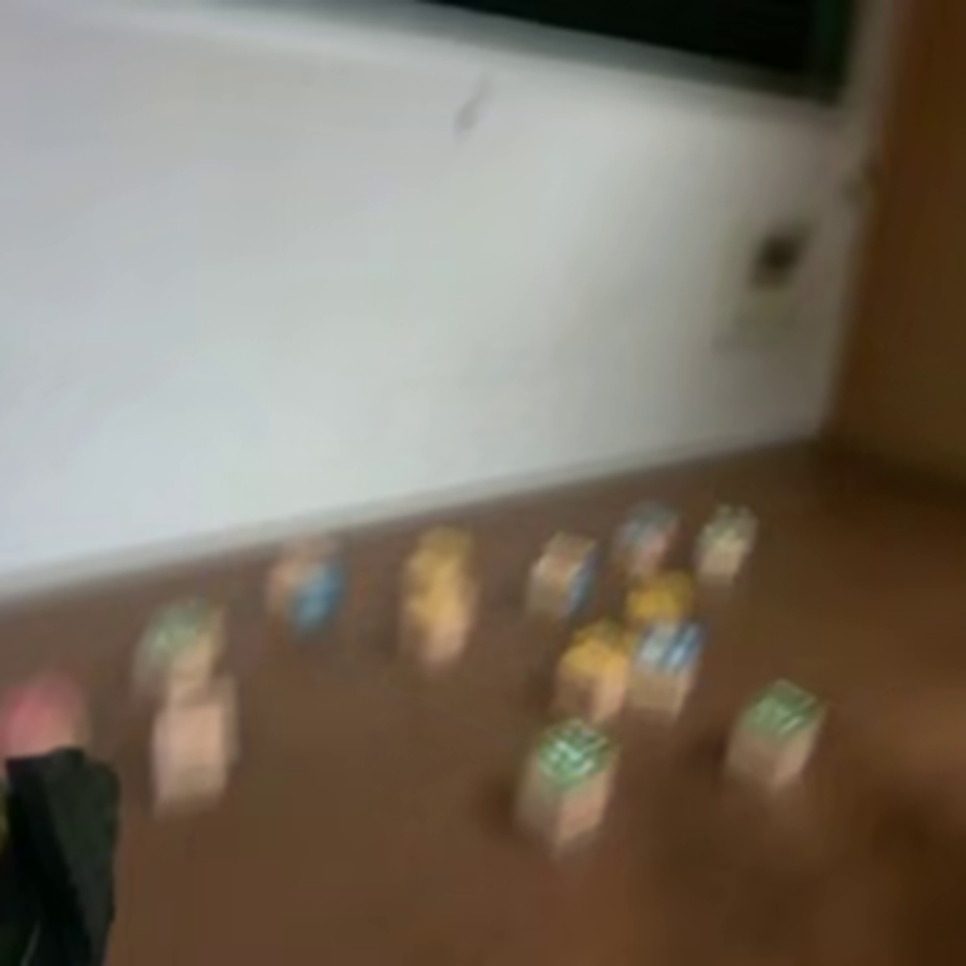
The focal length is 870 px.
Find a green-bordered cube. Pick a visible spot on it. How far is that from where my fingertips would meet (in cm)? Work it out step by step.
Where the fingertips would meet: pixel (532, 793), depth ~ 9.5 cm
Green-bordered cube: pixel (774, 736), depth ~ 44.7 cm
Ahead = object depth - fingertip depth = 44.7 - 9.5 = 35.2 cm
Right of the fingertips ~ 12.1 cm
Down from the fingertips ~ 9.6 cm
Distance = sqrt(ahead**2 + right**2 + down**2) = sqrt(35.2**2 + 12.1**2 + 9.6**2) = 38.4 cm
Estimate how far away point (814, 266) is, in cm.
105.4
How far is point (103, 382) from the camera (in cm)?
57.9
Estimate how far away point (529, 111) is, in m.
0.733
